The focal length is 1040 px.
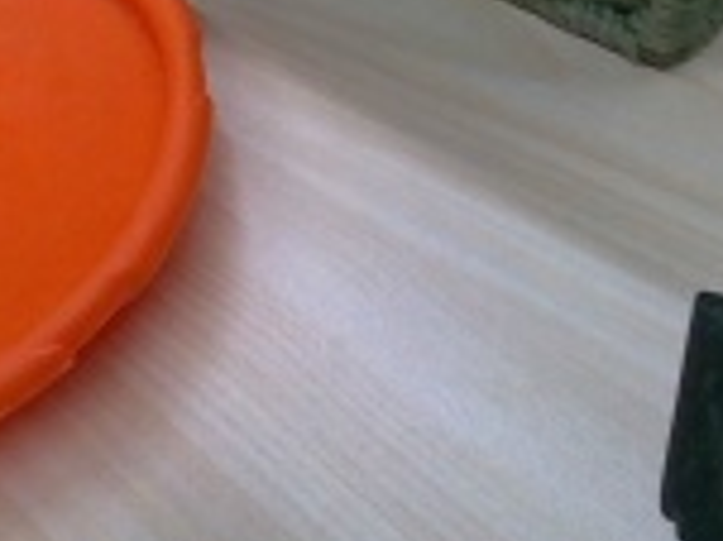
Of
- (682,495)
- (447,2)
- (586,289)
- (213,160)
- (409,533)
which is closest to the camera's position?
(682,495)

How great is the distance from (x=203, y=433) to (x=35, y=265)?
0.046 metres

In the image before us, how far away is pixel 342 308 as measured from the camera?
0.185 m

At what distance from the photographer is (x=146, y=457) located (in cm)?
17.1

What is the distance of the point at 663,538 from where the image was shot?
159 millimetres

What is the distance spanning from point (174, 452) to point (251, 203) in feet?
0.174

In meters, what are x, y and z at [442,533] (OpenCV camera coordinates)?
(0.012, 0.040, 0.161)

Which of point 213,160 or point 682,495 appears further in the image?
point 213,160

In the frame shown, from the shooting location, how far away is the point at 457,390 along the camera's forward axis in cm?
17.5

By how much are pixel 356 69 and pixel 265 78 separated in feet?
0.063

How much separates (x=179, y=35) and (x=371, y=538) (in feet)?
0.328

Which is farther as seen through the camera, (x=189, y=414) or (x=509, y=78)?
(x=509, y=78)

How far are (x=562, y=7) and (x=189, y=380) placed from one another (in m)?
0.106

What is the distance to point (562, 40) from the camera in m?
0.219

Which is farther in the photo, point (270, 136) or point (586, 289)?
point (270, 136)

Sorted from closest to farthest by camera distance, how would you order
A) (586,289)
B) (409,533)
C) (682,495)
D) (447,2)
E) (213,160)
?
(682,495), (409,533), (586,289), (213,160), (447,2)

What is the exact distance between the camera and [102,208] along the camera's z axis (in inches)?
7.48

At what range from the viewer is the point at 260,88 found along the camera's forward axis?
0.219 m

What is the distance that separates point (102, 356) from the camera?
0.183 meters

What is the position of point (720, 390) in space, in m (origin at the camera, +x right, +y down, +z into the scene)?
(0.030, 0.010, 0.095)

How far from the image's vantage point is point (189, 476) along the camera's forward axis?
0.169m

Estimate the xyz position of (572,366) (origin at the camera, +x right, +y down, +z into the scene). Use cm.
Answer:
(3.3, 1.6, 17.6)
